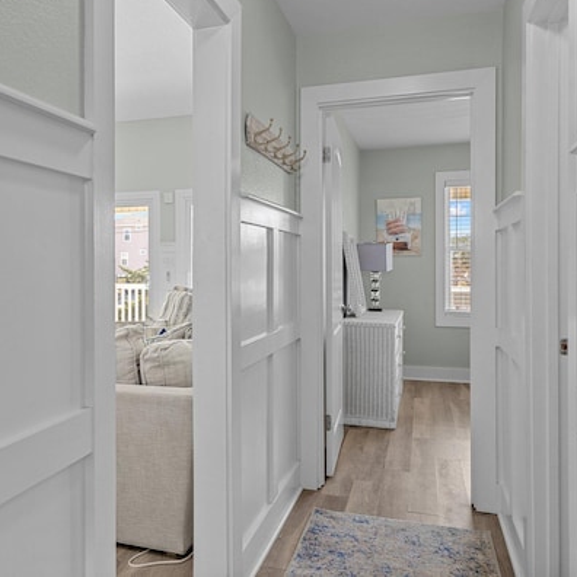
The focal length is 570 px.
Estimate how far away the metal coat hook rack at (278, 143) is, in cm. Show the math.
Opposite edges: (243, 121), (304, 160)
Real size ≈ 31.7 cm
Size in the image = √((304 − 243)² + (160 − 121)²) = 72 px
Distance from the camera = focal length × real size ÷ size in the image = 570 × 31.7 ÷ 72 = 251.0 cm
